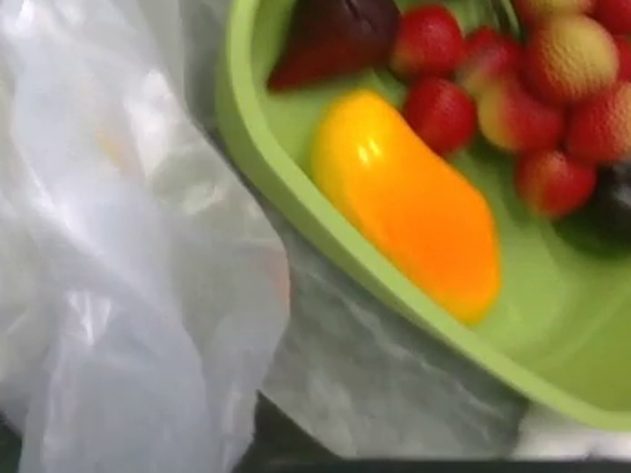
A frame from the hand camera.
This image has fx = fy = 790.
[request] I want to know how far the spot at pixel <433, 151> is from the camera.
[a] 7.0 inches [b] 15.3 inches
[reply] [b]
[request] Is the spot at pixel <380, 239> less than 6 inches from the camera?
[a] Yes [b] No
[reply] [b]
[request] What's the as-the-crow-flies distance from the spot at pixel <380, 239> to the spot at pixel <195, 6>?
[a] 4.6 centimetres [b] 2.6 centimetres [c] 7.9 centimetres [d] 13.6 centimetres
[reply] [d]
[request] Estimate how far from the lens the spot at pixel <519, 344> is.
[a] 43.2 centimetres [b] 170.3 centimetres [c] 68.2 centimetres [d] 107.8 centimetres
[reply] [a]
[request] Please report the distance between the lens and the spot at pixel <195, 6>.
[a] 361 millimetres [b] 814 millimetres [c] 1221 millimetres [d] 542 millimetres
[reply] [a]
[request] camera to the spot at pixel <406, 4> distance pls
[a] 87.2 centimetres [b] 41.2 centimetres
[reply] [b]
